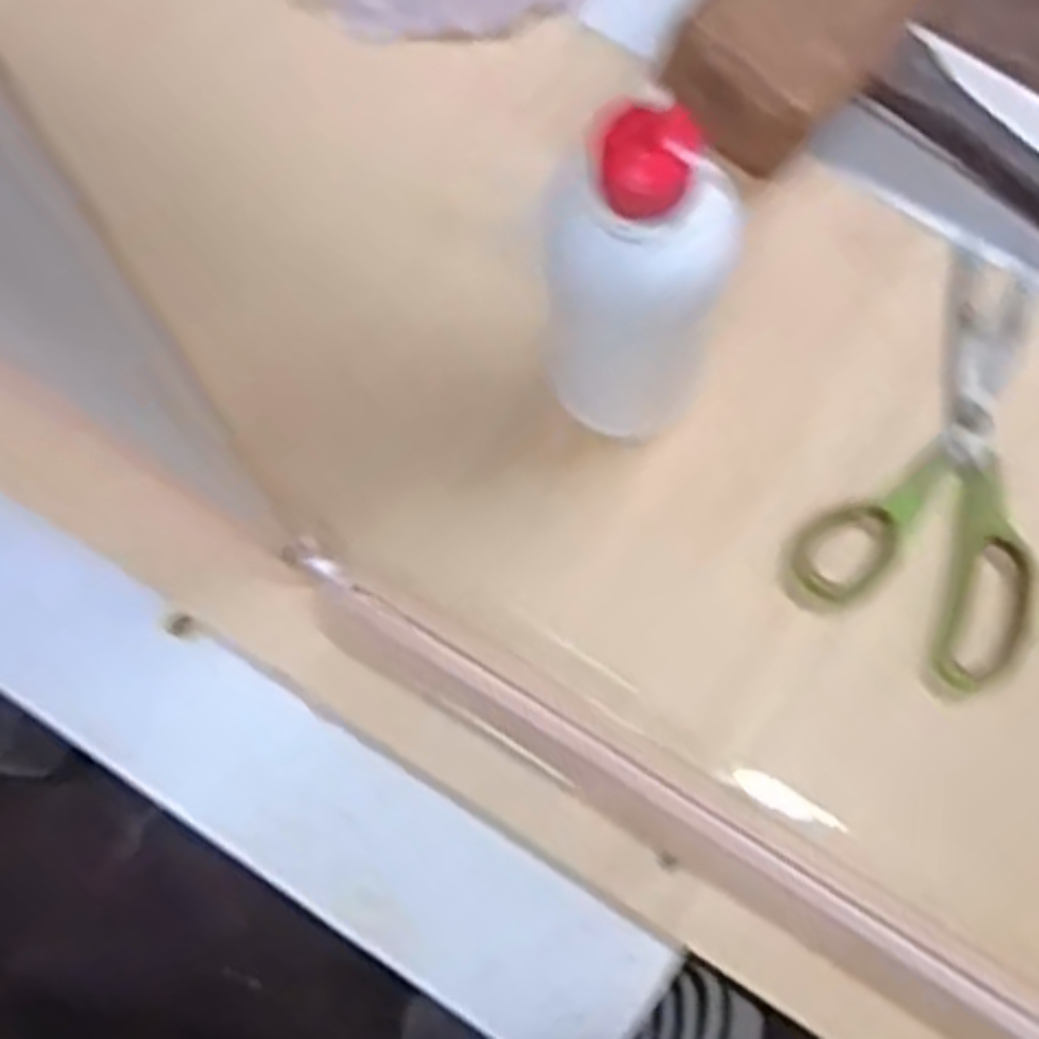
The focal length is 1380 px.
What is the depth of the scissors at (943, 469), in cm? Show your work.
Edge pixels: (1011, 271), (816, 611)
Real size across the view ≈ 17.0 cm
Size in pixels = sqrt((1011 - 816)^2 + (611 - 271)^2) = 392 px
Distance = focal length * real size / size in pixels = 1380 * 17.0 / 392 = 59.8 cm
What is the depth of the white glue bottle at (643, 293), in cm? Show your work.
Edge pixels: (687, 112), (573, 419)
Real size across the view ≈ 12.3 cm
Size in pixels = sqrt((687 - 573)^2 + (419 - 112)^2) = 327 px
Distance = focal length * real size / size in pixels = 1380 * 12.3 / 327 = 51.9 cm
